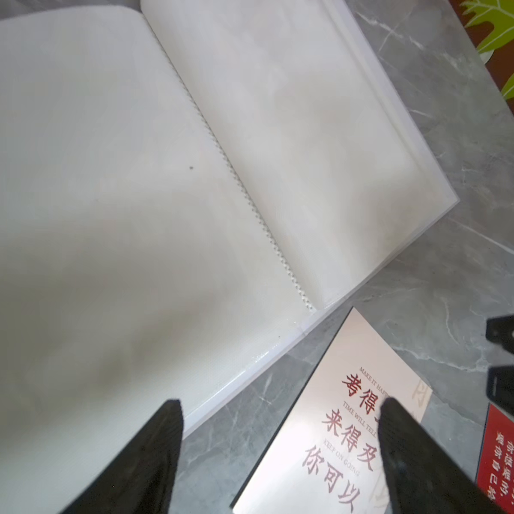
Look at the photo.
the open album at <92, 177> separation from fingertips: 15.6 centimeters
